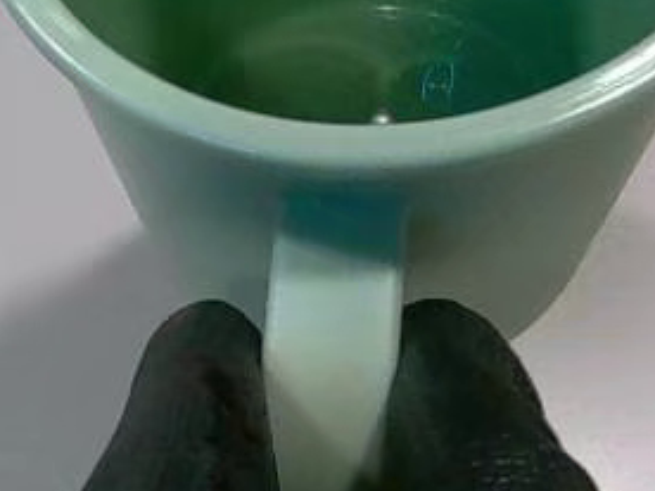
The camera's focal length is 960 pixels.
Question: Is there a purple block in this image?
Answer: no

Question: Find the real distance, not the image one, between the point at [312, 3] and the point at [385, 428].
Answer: ~0.111 m

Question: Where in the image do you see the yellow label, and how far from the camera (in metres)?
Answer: I can't answer that: there isn't a yellow label in the photo.

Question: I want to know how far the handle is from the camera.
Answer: Somewhere near 0.081 m.

